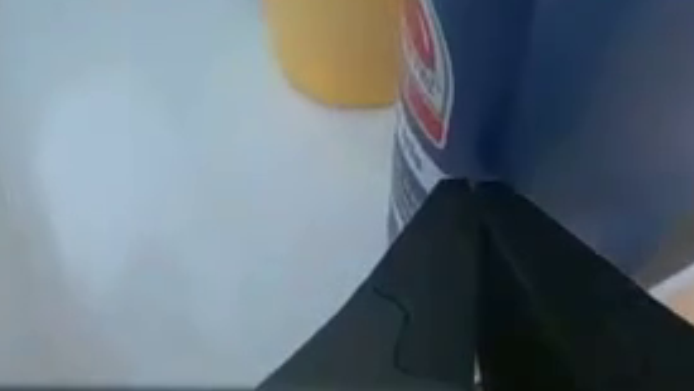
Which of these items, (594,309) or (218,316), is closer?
(594,309)

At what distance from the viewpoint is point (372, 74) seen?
0.200 m

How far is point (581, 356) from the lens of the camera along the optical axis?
63 mm

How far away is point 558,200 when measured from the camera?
0.367 ft

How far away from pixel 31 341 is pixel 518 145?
5.09 inches

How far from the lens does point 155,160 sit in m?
0.208

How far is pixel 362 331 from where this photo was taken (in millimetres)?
68

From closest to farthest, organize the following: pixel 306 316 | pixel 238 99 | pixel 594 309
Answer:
pixel 594 309 < pixel 306 316 < pixel 238 99

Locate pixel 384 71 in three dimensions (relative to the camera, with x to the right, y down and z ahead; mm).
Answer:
(10, -31, 200)

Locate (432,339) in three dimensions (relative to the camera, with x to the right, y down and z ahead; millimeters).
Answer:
(7, 11, 66)

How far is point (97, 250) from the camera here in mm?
198

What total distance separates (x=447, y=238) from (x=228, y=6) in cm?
16.0

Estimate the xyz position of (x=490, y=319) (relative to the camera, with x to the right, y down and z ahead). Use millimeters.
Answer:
(15, 13, 85)

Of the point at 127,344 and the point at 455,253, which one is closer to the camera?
the point at 455,253

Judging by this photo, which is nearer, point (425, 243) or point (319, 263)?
point (425, 243)

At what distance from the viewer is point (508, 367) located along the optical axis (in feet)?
0.265

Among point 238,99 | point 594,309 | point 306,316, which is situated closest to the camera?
point 594,309

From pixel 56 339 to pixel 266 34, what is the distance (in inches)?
3.67

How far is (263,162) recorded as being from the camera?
207 millimetres

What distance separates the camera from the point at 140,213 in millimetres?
202

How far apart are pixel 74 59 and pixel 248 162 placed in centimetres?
5.9
